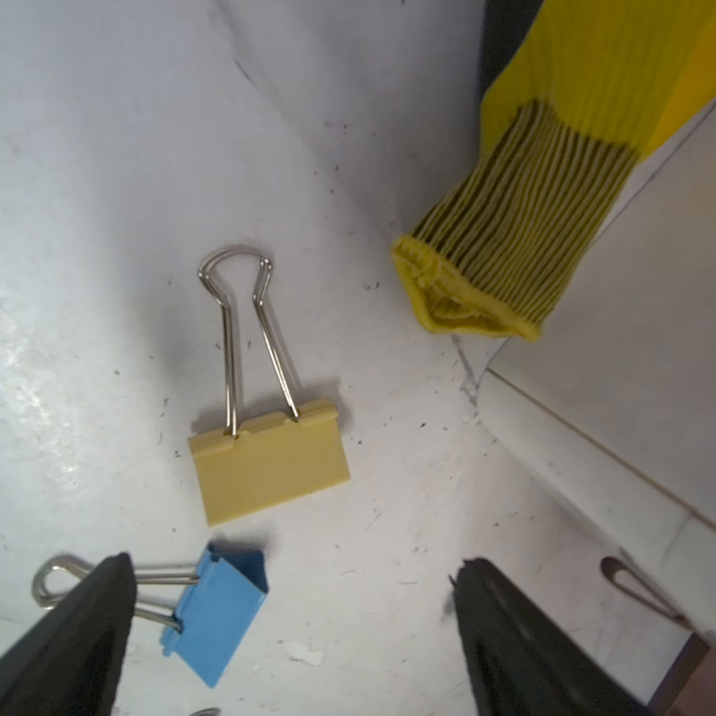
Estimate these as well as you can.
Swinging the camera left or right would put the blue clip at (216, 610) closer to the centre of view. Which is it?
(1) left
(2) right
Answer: (1) left
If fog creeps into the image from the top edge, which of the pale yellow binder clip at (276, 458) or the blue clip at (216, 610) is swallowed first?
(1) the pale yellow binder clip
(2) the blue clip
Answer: (1) the pale yellow binder clip
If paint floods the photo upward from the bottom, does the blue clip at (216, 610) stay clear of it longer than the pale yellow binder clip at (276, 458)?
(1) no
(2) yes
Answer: (1) no
